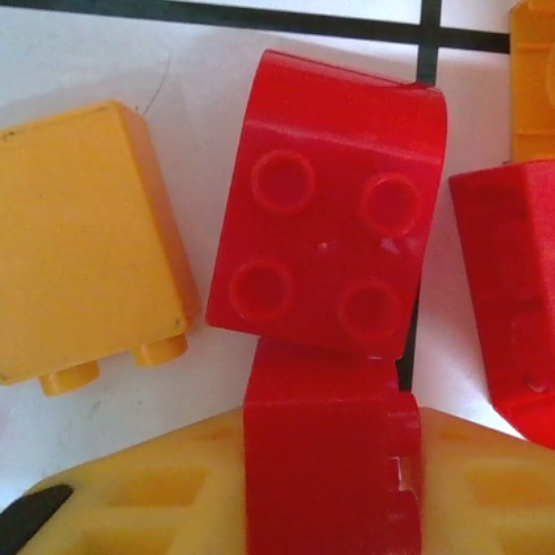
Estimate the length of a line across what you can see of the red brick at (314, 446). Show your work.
True span ≈ 2.4 cm
Edge pixels: (245, 446), (420, 446)
Span in pixels = 420 - 245 = 175 px
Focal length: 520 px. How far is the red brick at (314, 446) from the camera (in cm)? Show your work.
Distance from the camera = focal length × true span / span in pixels = 520 × 2.4 / 175 = 7.1 cm
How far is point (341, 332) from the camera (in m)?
0.080
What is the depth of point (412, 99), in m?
0.084
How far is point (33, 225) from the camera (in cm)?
8.0
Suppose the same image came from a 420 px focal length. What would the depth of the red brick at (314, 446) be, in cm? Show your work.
Distance from the camera = focal length × true span / span in pixels = 420 × 2.4 / 175 = 5.8 cm
